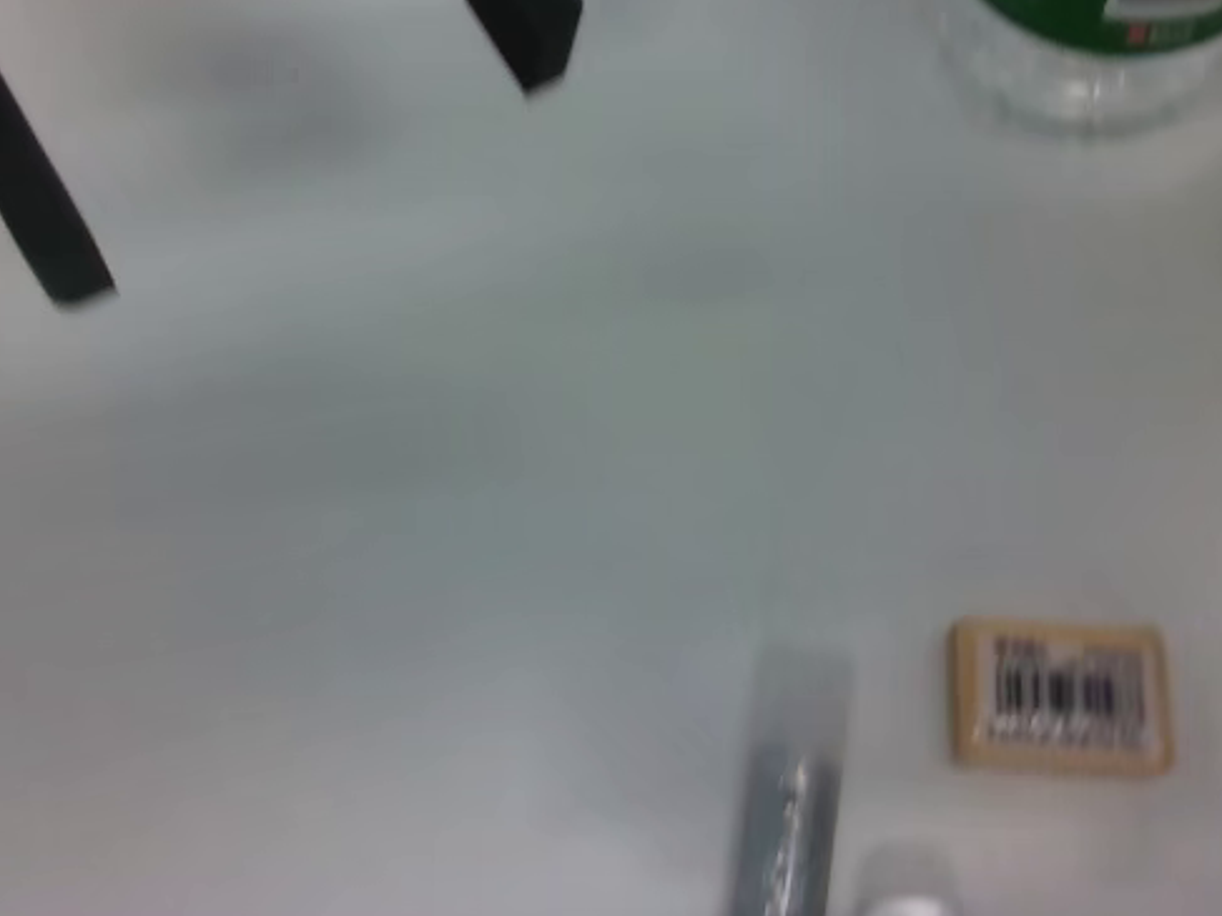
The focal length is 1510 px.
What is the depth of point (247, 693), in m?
0.245
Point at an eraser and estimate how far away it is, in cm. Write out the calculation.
Pixel: (1055, 696)
Opposite edges: (949, 693), (1172, 703)
Apparent size = sqrt((1172 - 949)**2 + (703 - 693)**2) = 223 px
Physical size ~ 3.2 cm
Depth = focal length * physical size / apparent size = 1510 * 3.2 / 223 = 21.7 cm
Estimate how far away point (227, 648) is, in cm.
24.9
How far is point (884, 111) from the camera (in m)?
0.288
